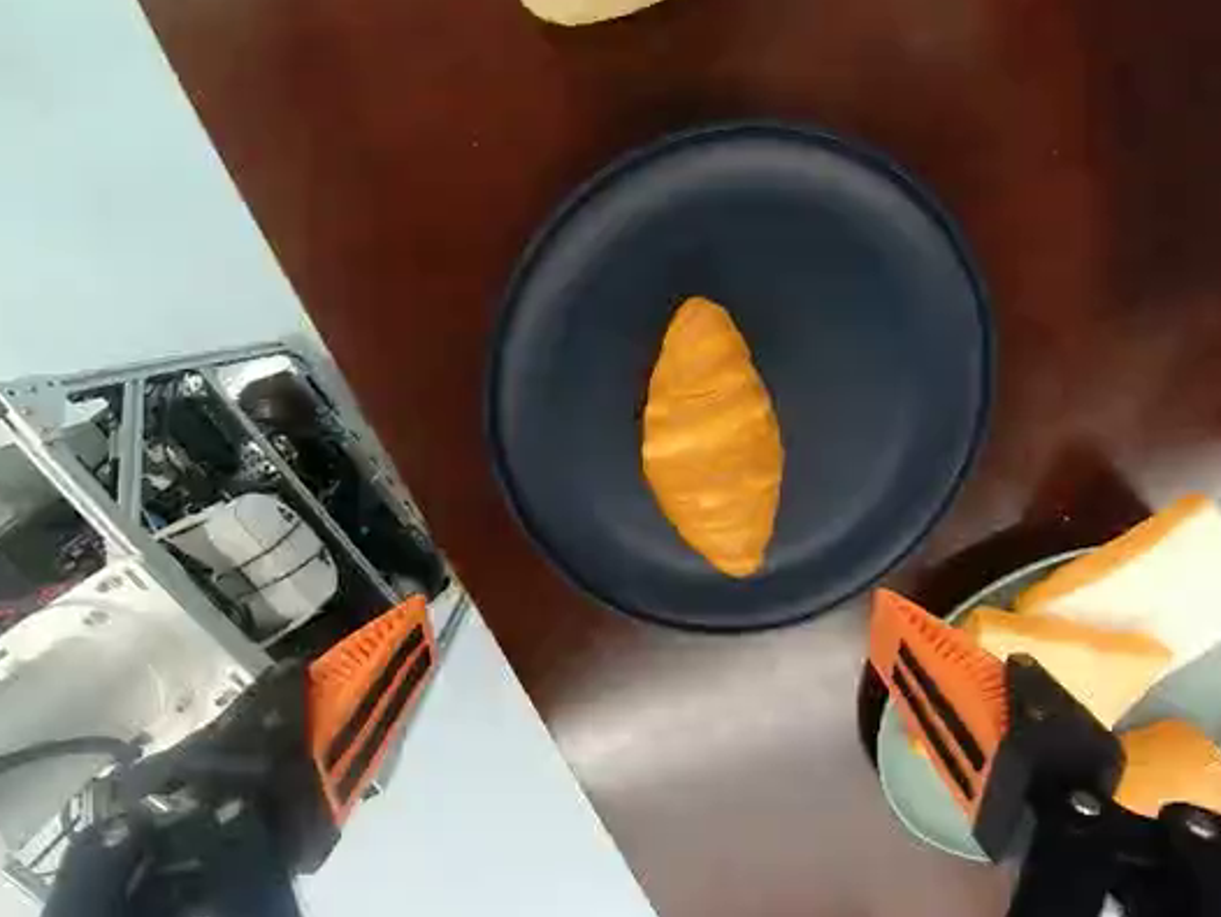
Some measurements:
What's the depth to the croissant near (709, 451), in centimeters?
About 25.4 centimeters
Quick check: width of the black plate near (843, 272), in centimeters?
About 24.9 centimeters
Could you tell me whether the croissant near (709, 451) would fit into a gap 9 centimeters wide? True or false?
True
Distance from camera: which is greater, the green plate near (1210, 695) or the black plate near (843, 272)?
The green plate
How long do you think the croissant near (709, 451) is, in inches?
About 4.7 inches
